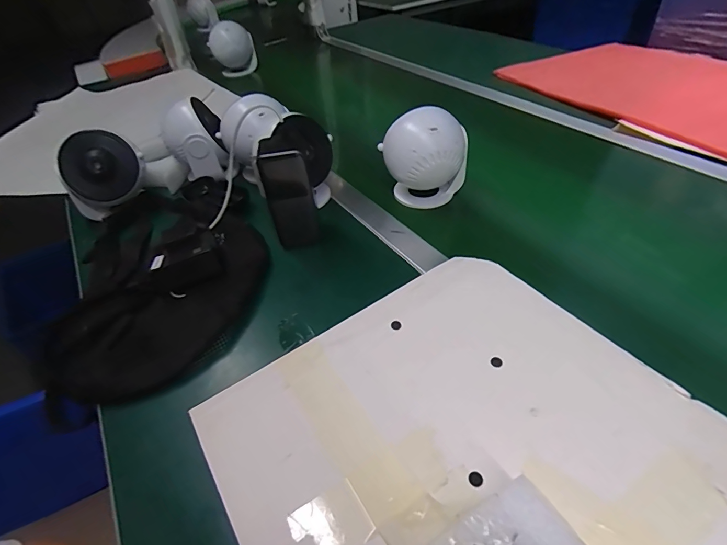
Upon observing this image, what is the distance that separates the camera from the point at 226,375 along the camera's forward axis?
0.39 m

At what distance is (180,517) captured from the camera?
298mm

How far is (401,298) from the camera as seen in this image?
44.0 cm

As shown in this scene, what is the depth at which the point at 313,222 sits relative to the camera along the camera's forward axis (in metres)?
0.51

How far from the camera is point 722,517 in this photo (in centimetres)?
26.8

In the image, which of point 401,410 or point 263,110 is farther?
point 263,110

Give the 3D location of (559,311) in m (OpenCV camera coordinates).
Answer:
(0.189, 0.038, 0.390)

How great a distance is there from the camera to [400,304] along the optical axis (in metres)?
0.43

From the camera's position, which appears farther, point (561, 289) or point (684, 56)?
point (561, 289)

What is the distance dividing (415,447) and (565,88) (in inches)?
33.37

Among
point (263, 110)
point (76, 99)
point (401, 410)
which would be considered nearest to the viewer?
point (401, 410)

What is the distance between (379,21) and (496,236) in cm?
89.2

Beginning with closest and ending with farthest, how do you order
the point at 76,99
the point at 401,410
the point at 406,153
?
the point at 401,410 → the point at 406,153 → the point at 76,99

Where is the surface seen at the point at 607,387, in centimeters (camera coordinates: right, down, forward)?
(20.6, 9.7, 34.1)

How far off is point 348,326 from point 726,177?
62.2 centimetres

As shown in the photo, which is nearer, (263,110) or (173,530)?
(173,530)

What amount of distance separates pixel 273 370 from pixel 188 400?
0.263ft

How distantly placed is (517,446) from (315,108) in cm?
138.1

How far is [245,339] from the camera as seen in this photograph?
1.383 ft

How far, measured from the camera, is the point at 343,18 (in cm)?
177.3

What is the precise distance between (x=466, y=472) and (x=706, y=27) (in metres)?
1.10

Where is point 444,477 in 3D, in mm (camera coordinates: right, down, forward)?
(61, 153, 302)

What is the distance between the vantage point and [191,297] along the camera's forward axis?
466mm
